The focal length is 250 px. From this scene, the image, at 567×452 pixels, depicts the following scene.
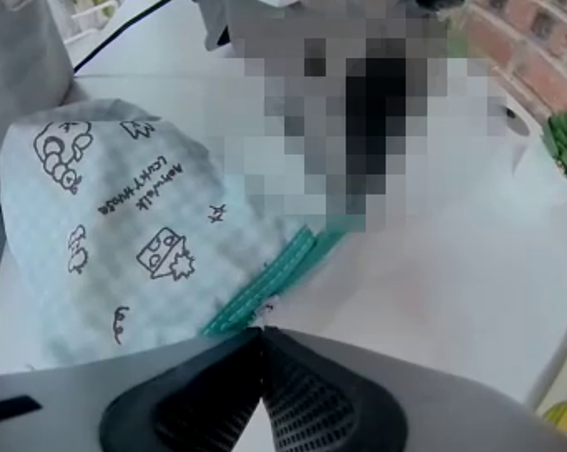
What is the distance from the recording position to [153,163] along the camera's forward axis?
11.9cm

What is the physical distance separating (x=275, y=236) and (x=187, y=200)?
0.050 metres

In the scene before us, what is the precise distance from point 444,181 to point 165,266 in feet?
0.677

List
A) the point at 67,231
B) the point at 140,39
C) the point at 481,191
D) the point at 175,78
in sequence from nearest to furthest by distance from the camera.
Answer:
the point at 67,231 → the point at 481,191 → the point at 175,78 → the point at 140,39

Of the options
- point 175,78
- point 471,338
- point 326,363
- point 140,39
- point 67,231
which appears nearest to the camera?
point 326,363

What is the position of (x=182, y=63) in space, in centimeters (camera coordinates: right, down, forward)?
(-11.7, -19.0, 24.4)

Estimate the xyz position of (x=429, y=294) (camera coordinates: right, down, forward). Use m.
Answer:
(0.088, 0.042, 0.139)

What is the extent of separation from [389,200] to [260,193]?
0.305 ft

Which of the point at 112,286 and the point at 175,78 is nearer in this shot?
the point at 112,286

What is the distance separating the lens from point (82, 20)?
1776mm

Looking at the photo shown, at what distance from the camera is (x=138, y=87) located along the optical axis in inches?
8.80

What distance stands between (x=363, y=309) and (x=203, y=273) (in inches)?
3.44

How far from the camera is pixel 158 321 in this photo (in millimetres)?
102

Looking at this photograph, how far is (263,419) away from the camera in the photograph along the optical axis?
0.121m

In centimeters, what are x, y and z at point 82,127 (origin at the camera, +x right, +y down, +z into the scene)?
(-10.5, -5.1, 10.1)

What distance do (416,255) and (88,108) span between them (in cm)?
22.6

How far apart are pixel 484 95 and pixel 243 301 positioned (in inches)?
15.13

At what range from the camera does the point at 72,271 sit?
9.4cm

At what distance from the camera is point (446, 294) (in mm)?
139

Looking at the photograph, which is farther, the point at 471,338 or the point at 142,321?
the point at 471,338

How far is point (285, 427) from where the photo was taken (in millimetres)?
84

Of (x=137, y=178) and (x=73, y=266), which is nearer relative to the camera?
(x=73, y=266)

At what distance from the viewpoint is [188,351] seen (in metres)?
0.082
